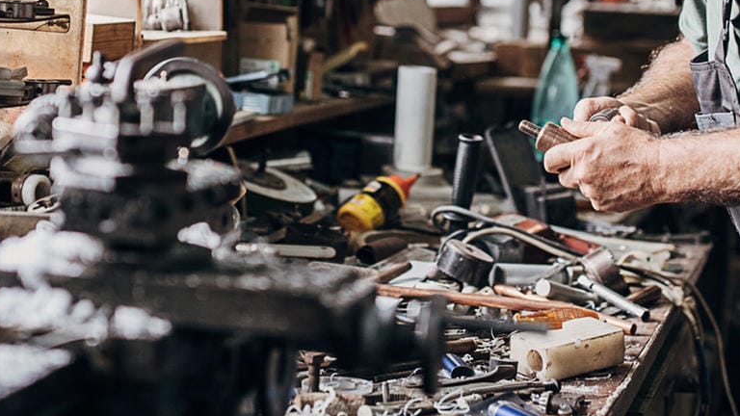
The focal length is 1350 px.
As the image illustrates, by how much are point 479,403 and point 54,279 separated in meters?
0.70

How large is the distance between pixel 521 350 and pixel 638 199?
0.25 meters

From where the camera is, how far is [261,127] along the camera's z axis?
2.77 metres

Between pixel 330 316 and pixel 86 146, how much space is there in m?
0.27

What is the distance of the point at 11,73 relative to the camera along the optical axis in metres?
2.00

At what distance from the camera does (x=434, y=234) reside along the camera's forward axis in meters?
2.70

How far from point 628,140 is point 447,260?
60cm

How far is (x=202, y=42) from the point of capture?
8.34 ft

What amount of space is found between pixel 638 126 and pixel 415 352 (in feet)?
2.59

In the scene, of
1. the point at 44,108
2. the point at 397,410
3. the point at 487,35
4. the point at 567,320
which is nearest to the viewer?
the point at 44,108

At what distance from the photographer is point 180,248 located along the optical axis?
3.66 feet

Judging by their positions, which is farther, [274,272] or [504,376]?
[504,376]

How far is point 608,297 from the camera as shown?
2171mm

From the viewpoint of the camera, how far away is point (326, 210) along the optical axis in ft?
9.00

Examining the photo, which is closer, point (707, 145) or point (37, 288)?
point (37, 288)

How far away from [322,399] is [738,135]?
58 centimetres

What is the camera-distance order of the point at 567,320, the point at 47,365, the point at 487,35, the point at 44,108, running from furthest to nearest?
the point at 487,35
the point at 567,320
the point at 44,108
the point at 47,365

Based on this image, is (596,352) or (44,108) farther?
(596,352)

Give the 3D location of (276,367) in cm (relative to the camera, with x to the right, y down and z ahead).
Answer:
(-8, 14, 122)

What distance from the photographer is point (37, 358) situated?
3.24 feet

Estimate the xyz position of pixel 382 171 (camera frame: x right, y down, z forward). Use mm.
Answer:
(29, -89, 3280)

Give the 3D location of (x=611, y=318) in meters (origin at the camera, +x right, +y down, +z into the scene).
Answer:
(0.36, 0.17, 2.05)

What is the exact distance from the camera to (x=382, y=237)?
2.54 meters
